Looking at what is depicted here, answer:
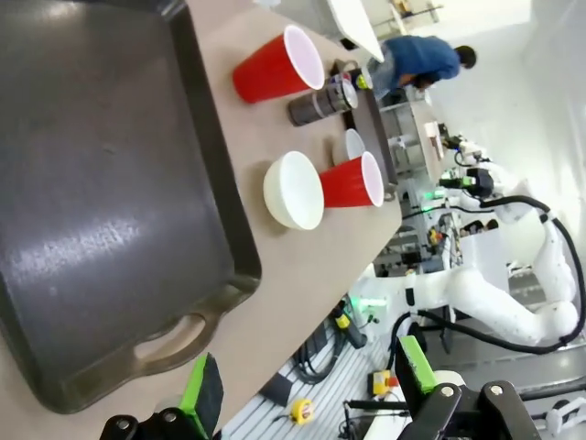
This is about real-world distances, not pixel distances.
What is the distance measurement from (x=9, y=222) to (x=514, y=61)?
4474 mm

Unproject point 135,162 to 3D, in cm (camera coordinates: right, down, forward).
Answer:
(-14.8, -6.3, 30.0)

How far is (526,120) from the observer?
3074mm

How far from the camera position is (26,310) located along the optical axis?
190mm

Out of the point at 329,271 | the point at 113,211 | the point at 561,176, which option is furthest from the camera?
the point at 561,176

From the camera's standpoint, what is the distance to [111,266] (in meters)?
0.267

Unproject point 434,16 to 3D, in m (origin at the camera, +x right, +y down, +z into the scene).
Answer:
(1.637, -2.316, 2.894)

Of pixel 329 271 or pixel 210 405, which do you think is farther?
pixel 329 271

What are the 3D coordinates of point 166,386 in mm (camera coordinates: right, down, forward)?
(-120, 159, 291)

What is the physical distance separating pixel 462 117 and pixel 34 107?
418.4cm

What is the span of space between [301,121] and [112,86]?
340 millimetres

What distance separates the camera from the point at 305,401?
78.6 centimetres

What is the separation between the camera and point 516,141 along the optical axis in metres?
3.217

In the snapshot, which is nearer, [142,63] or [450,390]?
[450,390]

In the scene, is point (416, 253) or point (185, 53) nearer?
point (185, 53)

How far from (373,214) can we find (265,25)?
0.511 meters

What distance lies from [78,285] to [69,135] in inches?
5.10

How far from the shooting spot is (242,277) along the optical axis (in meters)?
0.396

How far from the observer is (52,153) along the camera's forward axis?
22.5 cm

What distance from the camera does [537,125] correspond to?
118.67 inches

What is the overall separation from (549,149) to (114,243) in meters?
4.388

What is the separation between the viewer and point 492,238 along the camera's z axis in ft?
8.615

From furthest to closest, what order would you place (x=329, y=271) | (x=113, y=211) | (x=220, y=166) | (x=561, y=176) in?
(x=561, y=176)
(x=329, y=271)
(x=220, y=166)
(x=113, y=211)
